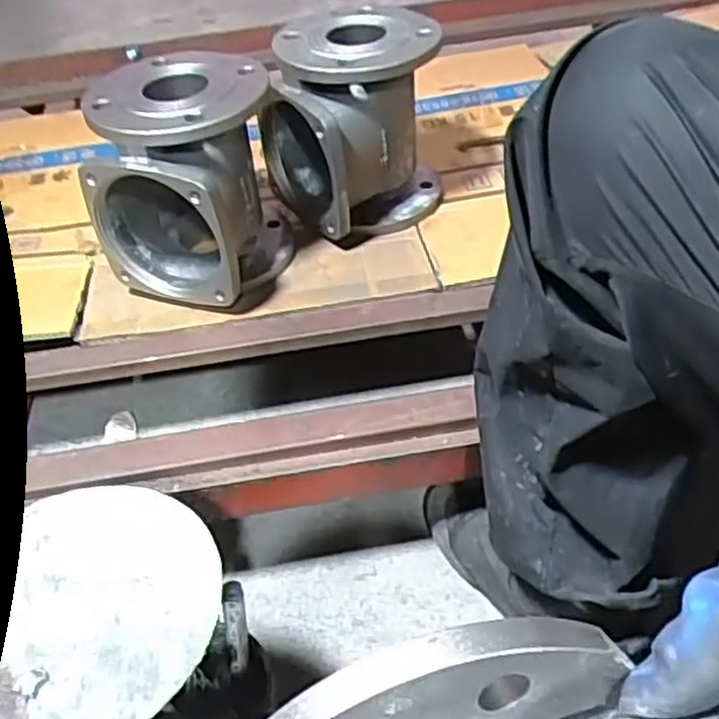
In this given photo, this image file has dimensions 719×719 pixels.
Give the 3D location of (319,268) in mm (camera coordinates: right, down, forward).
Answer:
(-44, -100, 819)

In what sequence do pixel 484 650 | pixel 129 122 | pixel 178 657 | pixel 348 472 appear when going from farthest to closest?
pixel 129 122
pixel 348 472
pixel 178 657
pixel 484 650

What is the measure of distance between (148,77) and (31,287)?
25.3 cm

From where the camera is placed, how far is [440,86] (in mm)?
1194

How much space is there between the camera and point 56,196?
0.965m

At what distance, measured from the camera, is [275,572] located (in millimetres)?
690

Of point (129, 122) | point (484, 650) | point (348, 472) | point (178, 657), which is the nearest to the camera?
point (484, 650)

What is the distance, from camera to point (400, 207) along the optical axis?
2.888ft

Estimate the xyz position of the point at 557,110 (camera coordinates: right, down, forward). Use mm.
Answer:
(101, -127, 381)

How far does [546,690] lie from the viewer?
0.247 meters

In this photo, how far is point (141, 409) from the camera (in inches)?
33.51

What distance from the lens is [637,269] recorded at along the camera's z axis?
0.370 m

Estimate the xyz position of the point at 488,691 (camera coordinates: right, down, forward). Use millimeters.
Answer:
(41, 106, 239)

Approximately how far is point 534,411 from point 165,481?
1.082 feet

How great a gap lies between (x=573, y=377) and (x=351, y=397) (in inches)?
17.32

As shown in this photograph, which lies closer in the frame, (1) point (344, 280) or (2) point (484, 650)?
(2) point (484, 650)

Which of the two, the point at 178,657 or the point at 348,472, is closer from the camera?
the point at 178,657

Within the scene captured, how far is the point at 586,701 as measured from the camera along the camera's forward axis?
0.256 metres

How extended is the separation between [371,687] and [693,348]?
0.249 m

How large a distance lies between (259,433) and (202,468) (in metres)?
0.056

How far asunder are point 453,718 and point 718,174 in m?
0.256

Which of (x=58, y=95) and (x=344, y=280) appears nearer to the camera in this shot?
(x=344, y=280)

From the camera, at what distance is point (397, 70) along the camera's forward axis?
746 mm
